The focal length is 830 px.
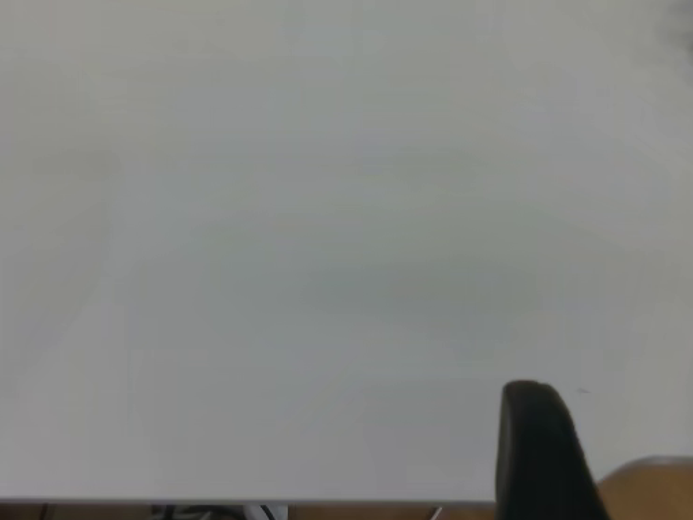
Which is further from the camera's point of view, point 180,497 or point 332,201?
point 332,201

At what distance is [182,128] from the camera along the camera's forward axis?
55.3cm

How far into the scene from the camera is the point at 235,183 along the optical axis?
0.53 meters

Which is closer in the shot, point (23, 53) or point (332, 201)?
point (332, 201)

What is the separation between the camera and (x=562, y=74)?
1.816 ft

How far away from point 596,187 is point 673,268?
6.7 centimetres

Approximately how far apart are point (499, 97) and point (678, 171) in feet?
0.40

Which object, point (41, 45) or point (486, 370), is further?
point (41, 45)

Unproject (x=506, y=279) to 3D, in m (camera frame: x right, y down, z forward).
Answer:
(0.096, 0.011, 0.496)

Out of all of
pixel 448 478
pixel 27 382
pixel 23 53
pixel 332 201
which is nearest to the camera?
pixel 448 478

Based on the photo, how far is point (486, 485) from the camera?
0.45 m

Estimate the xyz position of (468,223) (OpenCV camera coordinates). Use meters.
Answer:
(0.075, -0.023, 0.513)

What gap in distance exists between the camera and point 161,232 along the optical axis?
0.52 metres

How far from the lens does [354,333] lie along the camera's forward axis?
48.8cm

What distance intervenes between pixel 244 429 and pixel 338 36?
0.28 meters

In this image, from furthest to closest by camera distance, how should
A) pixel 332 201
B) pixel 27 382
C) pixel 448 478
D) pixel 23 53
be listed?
pixel 23 53
pixel 332 201
pixel 27 382
pixel 448 478

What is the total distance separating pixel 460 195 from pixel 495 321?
0.280 feet

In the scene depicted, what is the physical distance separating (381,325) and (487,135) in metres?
0.15

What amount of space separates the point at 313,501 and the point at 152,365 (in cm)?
12.2

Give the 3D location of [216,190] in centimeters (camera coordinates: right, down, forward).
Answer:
(-8.3, -4.4, 53.3)

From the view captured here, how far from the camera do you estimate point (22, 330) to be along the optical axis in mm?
501

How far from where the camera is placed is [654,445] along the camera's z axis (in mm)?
452

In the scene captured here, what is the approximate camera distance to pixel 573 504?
3.58 inches
